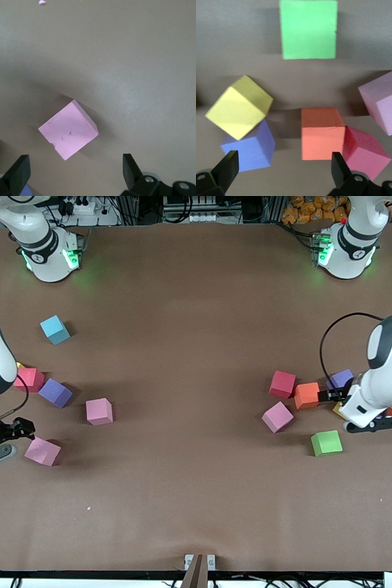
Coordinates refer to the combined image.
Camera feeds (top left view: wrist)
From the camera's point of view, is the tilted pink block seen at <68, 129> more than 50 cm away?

no

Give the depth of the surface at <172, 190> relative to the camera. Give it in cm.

~10.3 cm

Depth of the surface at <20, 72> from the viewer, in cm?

~26.7 cm

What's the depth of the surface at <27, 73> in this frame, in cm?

~26.8 cm

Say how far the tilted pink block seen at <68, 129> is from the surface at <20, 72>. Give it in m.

~0.140 m

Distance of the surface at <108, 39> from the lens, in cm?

~26.9 cm

